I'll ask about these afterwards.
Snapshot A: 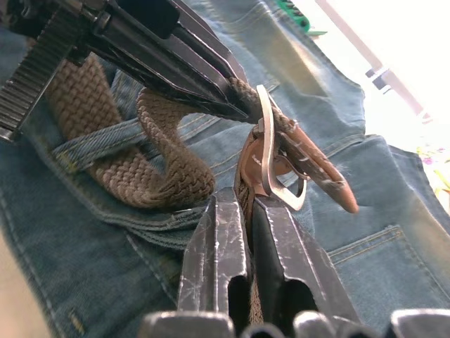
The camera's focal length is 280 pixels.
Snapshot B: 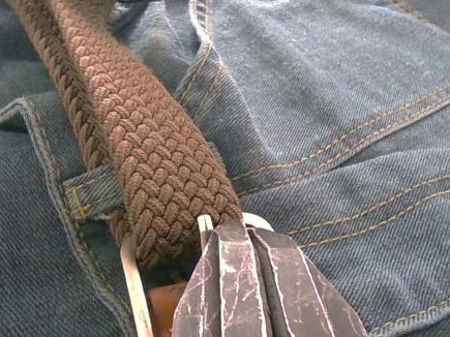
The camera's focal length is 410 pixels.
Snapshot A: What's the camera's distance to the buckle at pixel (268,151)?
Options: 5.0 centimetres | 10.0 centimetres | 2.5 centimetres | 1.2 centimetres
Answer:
10.0 centimetres
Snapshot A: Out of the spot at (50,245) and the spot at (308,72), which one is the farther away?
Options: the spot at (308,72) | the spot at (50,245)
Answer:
the spot at (308,72)
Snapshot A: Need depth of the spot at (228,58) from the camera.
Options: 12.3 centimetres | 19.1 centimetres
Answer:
12.3 centimetres
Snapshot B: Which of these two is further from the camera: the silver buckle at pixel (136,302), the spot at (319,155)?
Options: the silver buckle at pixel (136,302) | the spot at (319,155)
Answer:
the spot at (319,155)
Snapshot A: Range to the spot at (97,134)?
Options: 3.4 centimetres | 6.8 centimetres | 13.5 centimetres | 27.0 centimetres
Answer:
13.5 centimetres
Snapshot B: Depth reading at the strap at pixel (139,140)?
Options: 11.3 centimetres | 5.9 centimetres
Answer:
11.3 centimetres
